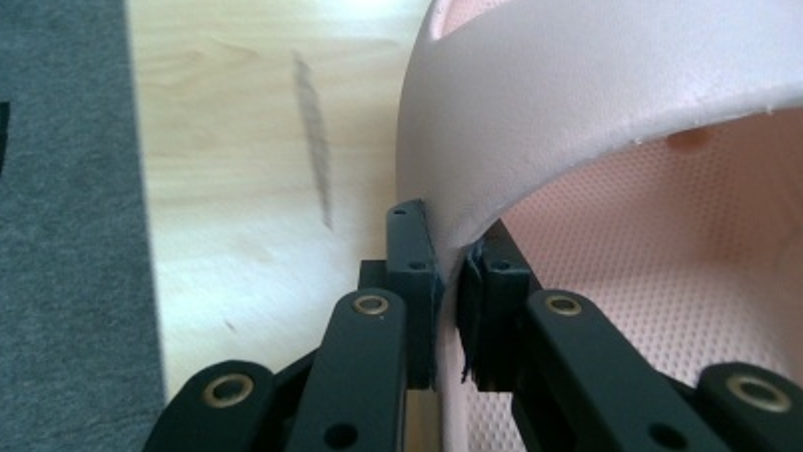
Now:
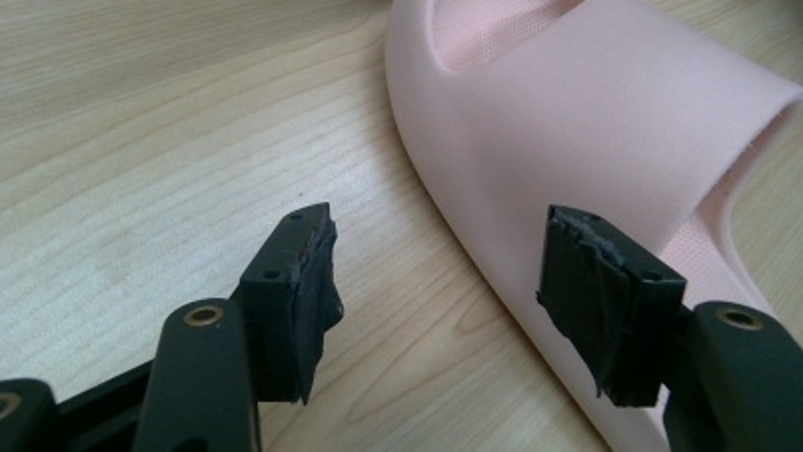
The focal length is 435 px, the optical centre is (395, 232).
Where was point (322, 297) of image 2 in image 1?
on the gripper
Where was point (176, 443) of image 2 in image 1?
on the gripper
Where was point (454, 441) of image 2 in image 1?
out of view
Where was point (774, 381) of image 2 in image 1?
on the gripper
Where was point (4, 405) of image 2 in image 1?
on the gripper
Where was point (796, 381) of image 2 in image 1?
on the gripper
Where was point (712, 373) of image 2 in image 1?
on the gripper
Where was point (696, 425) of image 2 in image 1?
on the gripper
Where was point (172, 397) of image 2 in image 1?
on the gripper
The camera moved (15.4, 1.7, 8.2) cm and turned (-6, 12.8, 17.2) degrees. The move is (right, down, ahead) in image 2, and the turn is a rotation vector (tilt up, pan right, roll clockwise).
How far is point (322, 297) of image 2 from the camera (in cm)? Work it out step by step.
Same point in image 1: it moves with the camera, so can't triangulate
Depth by eye ≈ 9.5 cm
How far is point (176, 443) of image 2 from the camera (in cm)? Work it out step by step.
Same point in image 1: it moves with the camera, so can't triangulate
Depth by eye ≈ 4.8 cm
